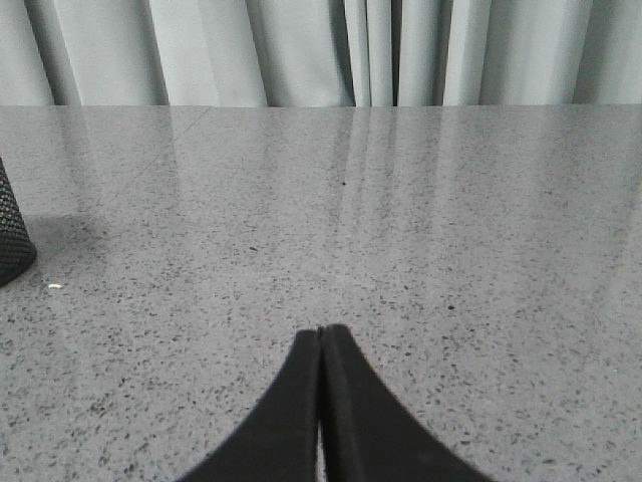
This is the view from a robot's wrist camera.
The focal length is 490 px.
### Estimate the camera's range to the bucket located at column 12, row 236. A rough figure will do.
About 11 inches

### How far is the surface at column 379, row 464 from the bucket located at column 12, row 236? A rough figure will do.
About 11 inches

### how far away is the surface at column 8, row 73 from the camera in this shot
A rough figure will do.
About 25 inches

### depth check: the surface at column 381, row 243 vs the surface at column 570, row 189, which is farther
The surface at column 570, row 189

